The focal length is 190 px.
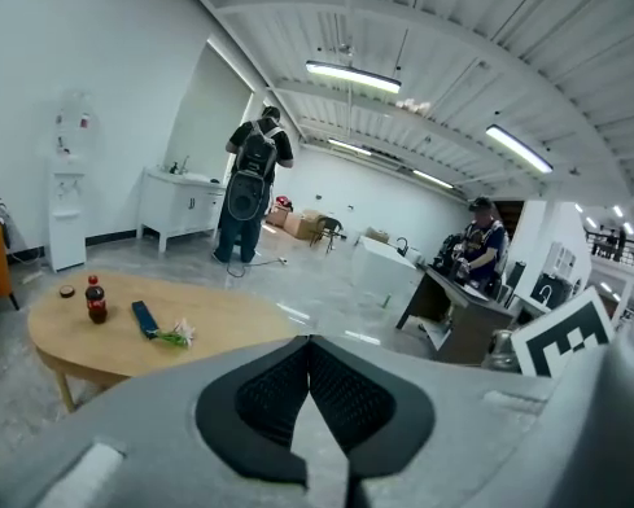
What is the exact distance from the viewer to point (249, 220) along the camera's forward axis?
80.98 inches

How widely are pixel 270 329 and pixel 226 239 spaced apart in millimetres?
1505

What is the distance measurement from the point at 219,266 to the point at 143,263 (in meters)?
0.776

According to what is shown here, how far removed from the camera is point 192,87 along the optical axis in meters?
1.623

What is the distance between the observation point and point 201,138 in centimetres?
220.3

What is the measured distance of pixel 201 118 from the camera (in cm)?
203.1

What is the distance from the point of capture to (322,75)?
2.403 meters

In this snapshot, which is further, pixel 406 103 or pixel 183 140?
pixel 406 103

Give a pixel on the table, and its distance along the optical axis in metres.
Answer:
(224, 333), 0.646 metres

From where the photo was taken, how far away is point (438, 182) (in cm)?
436.5

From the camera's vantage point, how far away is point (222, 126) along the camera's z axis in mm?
2490

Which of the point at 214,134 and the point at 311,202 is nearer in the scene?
the point at 214,134

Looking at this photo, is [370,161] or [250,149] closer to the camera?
[250,149]

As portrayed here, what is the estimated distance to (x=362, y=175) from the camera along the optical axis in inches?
188.58

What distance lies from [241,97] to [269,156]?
206.8cm

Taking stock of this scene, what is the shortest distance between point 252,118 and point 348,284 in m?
3.337

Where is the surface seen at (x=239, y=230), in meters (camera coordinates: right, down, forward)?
(-0.838, -0.254, 2.004)

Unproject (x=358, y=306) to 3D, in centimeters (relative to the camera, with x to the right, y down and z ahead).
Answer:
(48.2, 61.5, 223.2)
